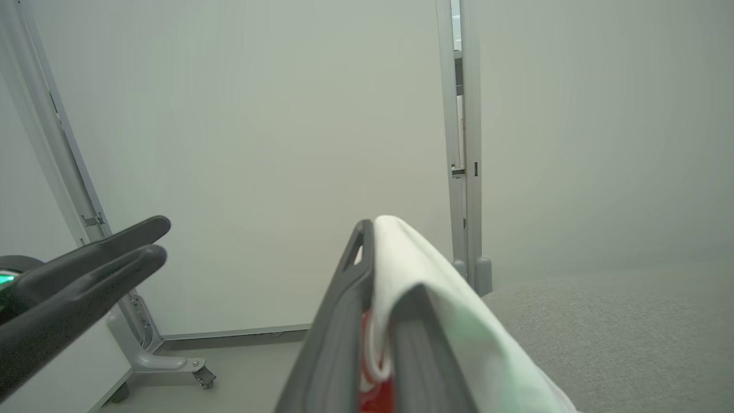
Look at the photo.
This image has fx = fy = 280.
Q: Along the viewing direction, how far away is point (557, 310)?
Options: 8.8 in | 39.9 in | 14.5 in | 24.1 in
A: 14.5 in
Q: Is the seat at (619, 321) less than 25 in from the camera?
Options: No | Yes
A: Yes
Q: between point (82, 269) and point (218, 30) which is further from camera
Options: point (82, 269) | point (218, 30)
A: point (218, 30)
